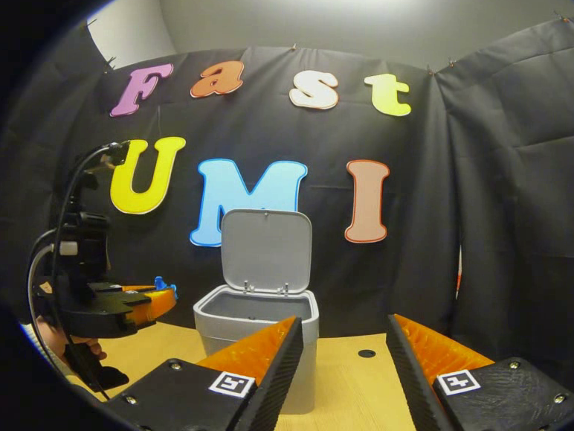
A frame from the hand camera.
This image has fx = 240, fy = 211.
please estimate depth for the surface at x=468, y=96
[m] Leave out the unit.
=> 0.597
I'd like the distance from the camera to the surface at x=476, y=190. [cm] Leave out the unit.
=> 57.9
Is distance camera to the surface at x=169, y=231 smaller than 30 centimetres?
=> no
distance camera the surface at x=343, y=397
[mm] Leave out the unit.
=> 370
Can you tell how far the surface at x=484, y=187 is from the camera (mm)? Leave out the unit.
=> 549
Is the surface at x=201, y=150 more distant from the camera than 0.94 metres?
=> no
